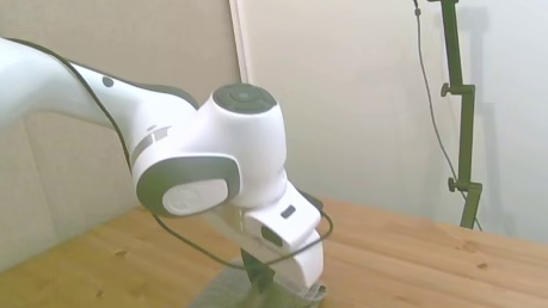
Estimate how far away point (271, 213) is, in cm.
56.5
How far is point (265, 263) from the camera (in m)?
0.65
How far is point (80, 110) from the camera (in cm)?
53.0
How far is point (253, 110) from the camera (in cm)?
49.5
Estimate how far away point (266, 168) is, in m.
0.53
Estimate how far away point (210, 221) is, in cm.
68.6
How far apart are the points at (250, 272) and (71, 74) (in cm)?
38.5
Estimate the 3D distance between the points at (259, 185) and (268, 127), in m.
0.08
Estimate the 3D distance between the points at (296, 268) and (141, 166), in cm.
23.7
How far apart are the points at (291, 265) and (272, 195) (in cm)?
10.4
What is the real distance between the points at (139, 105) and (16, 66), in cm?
17.2
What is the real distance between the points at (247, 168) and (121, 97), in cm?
17.2
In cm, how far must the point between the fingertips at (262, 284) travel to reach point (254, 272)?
3.4
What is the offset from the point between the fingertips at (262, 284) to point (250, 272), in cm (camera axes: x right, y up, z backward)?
-1.7, 2.4, 1.8
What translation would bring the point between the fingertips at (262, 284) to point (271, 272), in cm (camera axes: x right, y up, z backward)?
1.5, 2.8, 3.1
